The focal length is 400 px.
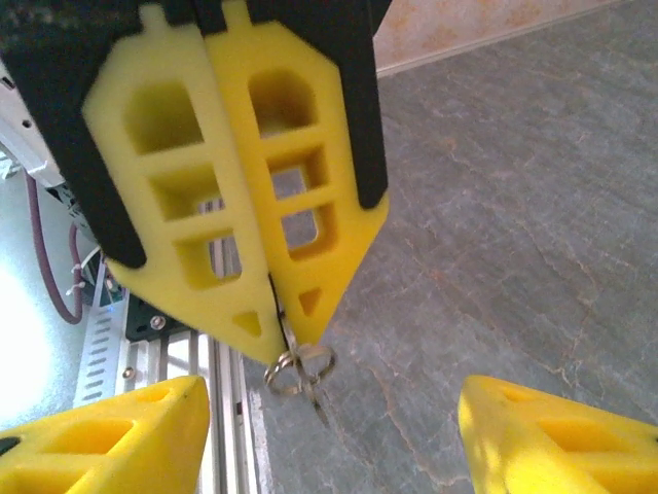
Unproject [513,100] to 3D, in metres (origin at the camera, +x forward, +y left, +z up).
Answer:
(0.492, -0.222, 0.177)

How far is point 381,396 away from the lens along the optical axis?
0.31 m

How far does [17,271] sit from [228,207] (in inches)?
21.19

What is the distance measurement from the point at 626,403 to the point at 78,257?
0.54 metres

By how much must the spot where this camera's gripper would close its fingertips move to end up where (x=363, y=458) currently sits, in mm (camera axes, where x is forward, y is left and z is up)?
(196, -22, -120)

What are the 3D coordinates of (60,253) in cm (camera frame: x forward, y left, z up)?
(48.1, 32.9, -1.2)

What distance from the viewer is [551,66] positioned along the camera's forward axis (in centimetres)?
51.9

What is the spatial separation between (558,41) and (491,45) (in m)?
0.09

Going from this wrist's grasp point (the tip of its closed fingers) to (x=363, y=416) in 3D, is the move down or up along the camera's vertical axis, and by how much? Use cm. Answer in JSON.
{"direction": "down", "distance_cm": 9.7}

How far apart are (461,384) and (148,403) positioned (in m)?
0.28

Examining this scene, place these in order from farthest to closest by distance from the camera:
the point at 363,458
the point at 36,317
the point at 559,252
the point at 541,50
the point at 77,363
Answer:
the point at 541,50, the point at 36,317, the point at 77,363, the point at 559,252, the point at 363,458

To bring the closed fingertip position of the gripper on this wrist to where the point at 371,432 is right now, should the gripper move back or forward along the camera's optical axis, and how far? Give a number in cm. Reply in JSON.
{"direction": "forward", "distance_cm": 20.5}

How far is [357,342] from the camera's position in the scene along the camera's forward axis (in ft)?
1.13

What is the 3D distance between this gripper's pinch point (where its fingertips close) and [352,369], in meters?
0.25

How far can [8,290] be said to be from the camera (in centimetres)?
45.5

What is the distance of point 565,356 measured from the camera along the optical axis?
305 millimetres

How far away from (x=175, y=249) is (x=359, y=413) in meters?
0.28

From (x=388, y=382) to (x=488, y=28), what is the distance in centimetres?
61.3

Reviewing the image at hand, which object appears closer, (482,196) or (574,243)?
(574,243)

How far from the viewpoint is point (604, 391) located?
286mm

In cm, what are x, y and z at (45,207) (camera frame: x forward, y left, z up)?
(53.8, 38.9, 4.9)

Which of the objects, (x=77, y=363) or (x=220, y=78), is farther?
(x=77, y=363)

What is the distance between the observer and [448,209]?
0.41 m

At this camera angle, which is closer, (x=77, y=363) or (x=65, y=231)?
(x=77, y=363)

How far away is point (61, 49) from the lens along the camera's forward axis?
0.178ft

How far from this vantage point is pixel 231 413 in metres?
0.33

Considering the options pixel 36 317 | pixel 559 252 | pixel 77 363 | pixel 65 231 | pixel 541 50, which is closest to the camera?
pixel 559 252
